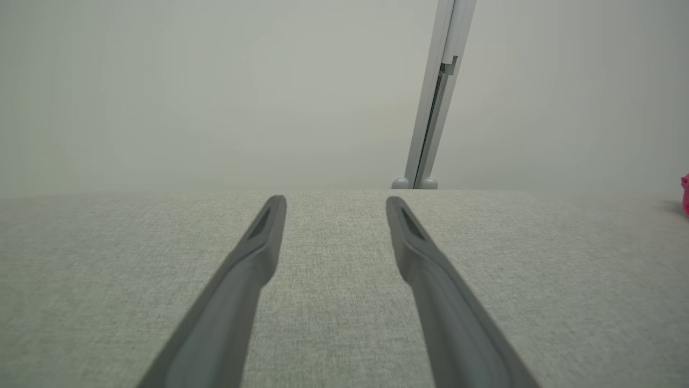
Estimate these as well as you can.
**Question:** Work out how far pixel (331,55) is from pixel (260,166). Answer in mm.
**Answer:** The estimated distance from pixel (260,166) to pixel (331,55) is 268 mm.

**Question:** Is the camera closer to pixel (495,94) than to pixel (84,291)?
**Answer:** No.

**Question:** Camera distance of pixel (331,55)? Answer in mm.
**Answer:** The distance between the lens and pixel (331,55) is 485 mm.

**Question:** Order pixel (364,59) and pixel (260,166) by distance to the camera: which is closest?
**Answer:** In this photo, of pixel (364,59) and pixel (260,166), the one closer to the camera is pixel (364,59).

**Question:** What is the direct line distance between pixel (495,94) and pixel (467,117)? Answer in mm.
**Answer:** The direct distance between pixel (495,94) and pixel (467,117) works out to 71 mm.

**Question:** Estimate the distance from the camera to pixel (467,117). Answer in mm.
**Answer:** The scene depth at pixel (467,117) is 572 mm.

